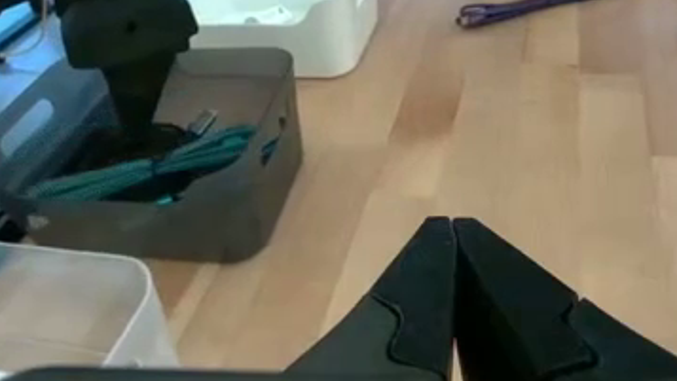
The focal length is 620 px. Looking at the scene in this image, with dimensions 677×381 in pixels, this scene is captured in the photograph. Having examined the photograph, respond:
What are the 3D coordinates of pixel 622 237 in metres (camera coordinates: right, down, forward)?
(0.173, 0.029, 0.366)

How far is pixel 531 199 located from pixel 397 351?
0.36m

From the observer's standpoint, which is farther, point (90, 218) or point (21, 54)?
point (21, 54)

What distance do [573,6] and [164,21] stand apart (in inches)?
16.42

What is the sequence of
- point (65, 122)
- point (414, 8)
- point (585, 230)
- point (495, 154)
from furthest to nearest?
point (414, 8) > point (65, 122) > point (495, 154) > point (585, 230)

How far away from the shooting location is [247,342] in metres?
0.36

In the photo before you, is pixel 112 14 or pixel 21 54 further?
pixel 21 54

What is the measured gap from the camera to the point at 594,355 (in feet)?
0.20

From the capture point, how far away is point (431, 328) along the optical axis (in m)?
0.07

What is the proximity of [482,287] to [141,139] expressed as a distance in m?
0.36

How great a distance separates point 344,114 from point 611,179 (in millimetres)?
214

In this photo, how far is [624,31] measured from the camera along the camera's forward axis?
0.53m

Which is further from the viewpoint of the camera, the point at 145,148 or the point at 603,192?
the point at 145,148

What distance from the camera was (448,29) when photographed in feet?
1.91

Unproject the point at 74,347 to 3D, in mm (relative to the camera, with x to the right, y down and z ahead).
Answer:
(-154, 91, 376)

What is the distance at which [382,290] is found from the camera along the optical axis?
0.08 meters

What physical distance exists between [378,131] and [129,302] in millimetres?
215

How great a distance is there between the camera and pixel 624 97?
0.46 m

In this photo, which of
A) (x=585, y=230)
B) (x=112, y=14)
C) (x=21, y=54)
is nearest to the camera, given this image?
(x=112, y=14)

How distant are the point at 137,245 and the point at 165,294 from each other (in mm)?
42

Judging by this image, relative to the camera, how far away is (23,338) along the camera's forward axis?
15.30 inches

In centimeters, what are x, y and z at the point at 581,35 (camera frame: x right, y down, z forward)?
(22.1, -14.2, 53.7)

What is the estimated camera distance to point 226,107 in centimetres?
50.2
